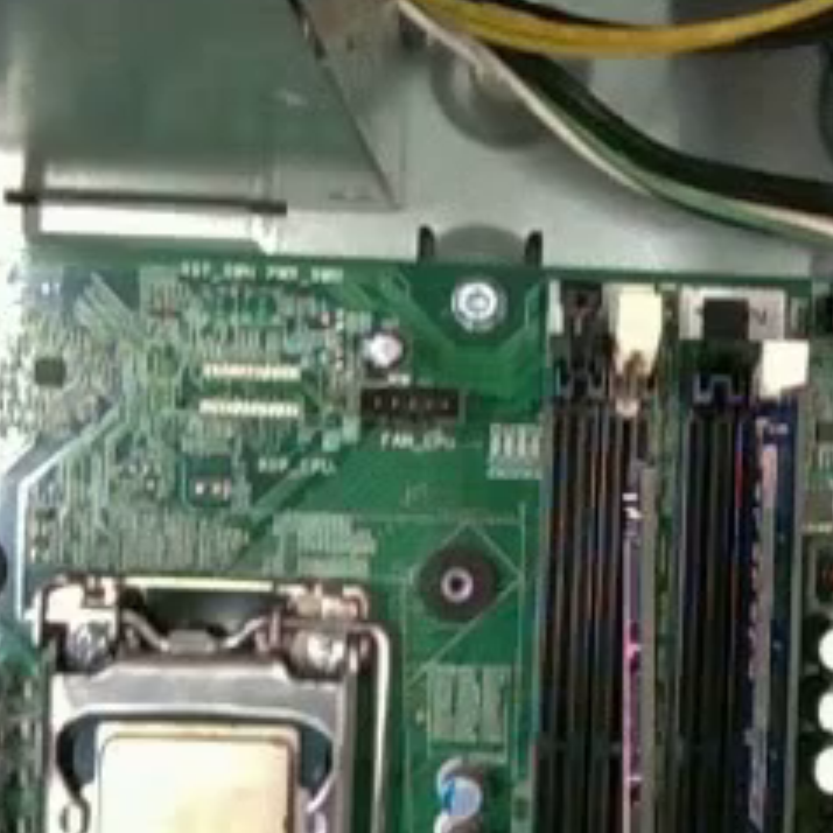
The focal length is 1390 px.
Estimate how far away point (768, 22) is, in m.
0.18
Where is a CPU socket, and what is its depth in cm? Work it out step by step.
Pixel: (204, 813)
Endpoints: (46, 797), (357, 805)
Size in the image = sqrt((357 - 46)^2 + (805 - 797)^2) = 311 px
True size ≈ 4.6 cm
Depth = focal length * true size / size in the image = 1390 * 4.6 / 311 = 20.6 cm
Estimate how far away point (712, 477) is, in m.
0.21
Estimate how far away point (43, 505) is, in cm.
21.1
